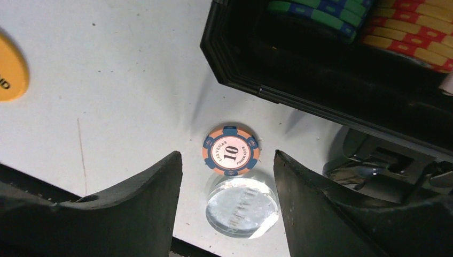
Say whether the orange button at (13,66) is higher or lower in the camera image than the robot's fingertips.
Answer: Higher.
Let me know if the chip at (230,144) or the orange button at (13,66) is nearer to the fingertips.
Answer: The chip.
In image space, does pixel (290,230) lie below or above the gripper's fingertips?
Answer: Below.
